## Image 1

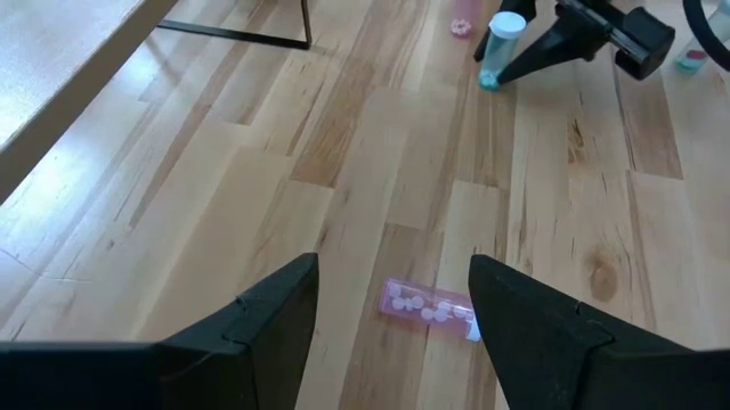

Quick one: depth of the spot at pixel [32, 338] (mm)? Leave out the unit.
234
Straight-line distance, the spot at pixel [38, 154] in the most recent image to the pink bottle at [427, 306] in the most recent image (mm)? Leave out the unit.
207
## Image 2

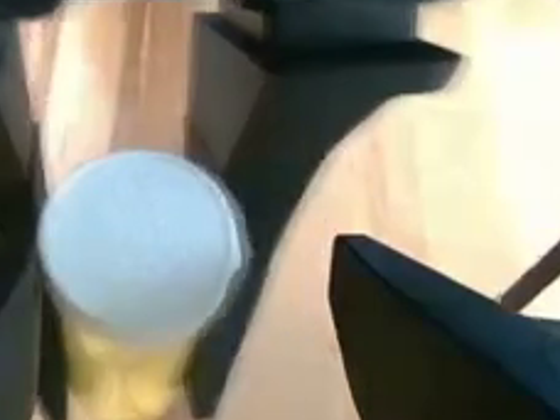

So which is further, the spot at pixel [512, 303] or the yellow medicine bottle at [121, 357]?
spot at pixel [512, 303]
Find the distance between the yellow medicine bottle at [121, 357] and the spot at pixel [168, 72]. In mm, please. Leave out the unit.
289
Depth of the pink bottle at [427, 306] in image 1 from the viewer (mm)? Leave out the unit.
237
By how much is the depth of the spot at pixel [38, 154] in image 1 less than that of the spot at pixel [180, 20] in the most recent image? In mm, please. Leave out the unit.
276
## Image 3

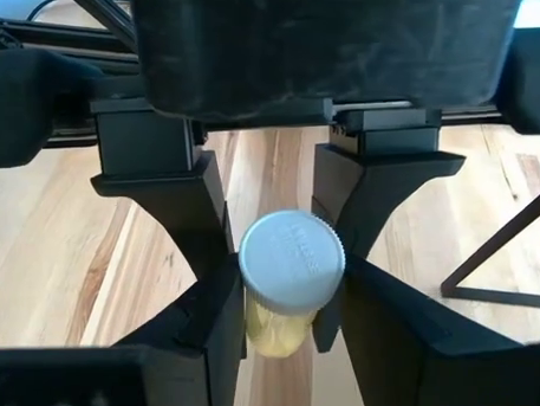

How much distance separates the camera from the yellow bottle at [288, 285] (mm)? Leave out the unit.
93
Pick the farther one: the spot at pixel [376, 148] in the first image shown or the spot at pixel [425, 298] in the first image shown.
spot at pixel [376, 148] in the first image shown
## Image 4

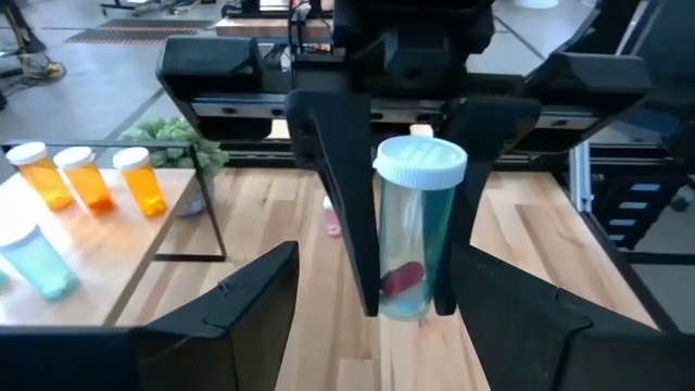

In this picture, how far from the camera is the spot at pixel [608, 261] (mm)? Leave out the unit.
467
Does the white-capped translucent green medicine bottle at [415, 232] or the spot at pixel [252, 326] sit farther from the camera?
white-capped translucent green medicine bottle at [415, 232]
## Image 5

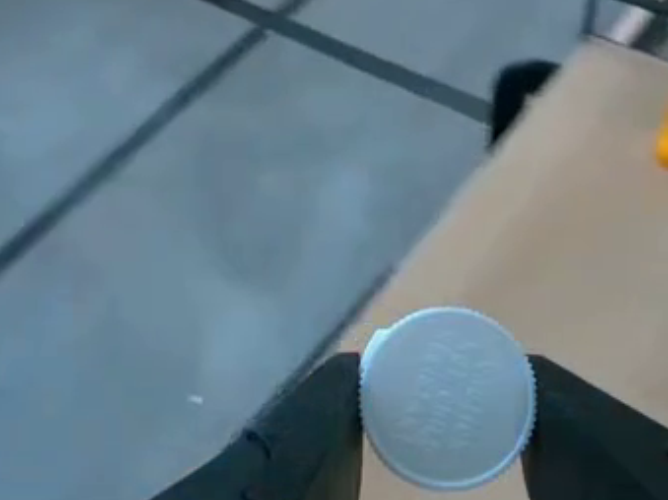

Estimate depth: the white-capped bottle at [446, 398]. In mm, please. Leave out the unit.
92
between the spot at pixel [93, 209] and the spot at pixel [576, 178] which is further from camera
spot at pixel [93, 209]
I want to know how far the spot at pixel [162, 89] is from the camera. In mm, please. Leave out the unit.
1947
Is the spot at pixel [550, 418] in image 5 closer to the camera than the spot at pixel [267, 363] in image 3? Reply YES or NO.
YES
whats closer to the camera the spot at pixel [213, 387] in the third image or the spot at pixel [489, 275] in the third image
spot at pixel [213, 387] in the third image
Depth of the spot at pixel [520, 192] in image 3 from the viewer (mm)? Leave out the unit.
396
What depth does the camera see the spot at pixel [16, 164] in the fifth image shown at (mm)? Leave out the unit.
1882
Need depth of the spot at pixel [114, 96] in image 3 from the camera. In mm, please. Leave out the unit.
87
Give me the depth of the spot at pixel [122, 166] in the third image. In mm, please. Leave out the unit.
97
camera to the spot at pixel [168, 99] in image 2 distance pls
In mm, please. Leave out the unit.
379
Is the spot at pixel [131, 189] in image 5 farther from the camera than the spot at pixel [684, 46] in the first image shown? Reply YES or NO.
YES
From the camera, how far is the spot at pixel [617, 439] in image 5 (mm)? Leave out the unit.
71
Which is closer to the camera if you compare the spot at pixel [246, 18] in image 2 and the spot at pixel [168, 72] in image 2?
spot at pixel [246, 18] in image 2
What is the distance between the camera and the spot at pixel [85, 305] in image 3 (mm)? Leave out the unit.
297
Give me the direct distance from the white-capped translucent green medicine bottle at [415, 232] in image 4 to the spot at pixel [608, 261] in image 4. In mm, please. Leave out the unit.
491
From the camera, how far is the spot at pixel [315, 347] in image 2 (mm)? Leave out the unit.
331
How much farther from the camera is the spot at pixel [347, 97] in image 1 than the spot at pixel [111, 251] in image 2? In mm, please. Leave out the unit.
235
